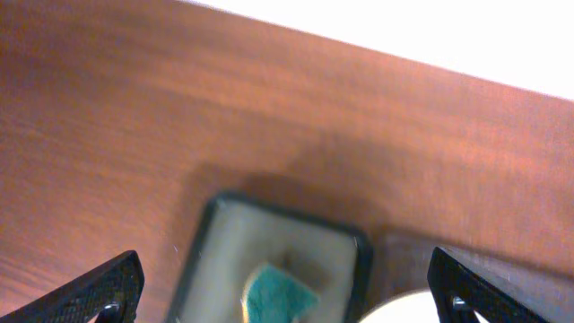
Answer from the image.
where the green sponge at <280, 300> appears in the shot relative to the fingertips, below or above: below
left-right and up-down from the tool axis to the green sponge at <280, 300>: 0.7 cm left / 18.6 cm down
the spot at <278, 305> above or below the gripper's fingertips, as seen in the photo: below
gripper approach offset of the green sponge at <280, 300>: 13.5 cm
